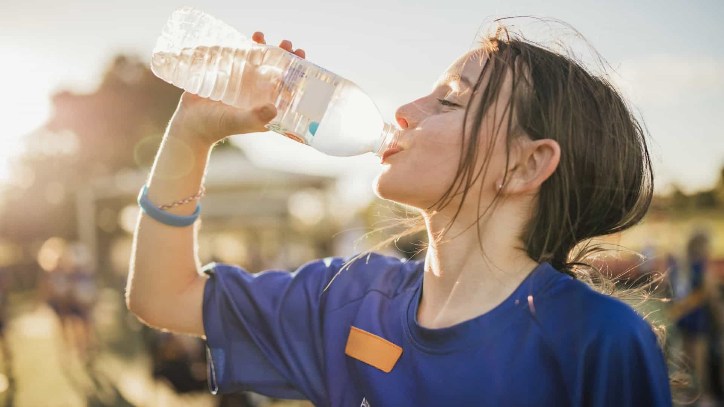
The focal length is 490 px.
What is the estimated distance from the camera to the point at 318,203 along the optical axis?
10.8 metres

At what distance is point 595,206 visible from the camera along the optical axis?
58.1 inches

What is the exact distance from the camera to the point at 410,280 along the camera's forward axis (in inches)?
65.6

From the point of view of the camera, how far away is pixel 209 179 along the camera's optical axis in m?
9.32

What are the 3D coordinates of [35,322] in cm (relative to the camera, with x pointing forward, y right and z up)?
(1241, -819, -298)

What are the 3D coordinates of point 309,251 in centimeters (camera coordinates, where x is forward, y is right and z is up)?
(1110, -119, -109)

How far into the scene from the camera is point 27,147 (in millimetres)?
23750

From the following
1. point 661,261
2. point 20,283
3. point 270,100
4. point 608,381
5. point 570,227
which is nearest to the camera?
point 608,381

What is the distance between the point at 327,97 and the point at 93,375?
6814mm

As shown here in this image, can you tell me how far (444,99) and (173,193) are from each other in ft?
3.01

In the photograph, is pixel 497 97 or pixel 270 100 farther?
pixel 270 100

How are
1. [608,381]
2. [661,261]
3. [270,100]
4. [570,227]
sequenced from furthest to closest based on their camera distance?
[661,261], [270,100], [570,227], [608,381]

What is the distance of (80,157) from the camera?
22.3 meters

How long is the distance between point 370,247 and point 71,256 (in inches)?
334

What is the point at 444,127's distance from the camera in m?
1.47

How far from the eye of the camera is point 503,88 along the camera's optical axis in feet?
4.89

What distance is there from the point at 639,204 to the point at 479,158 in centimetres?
59

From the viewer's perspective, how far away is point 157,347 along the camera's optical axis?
5.63 meters

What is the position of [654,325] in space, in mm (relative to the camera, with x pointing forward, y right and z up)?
(1602, 946, -396)

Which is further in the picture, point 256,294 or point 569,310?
point 256,294

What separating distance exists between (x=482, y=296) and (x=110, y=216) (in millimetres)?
21841

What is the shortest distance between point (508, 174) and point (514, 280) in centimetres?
31

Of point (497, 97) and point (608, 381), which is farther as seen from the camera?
point (497, 97)
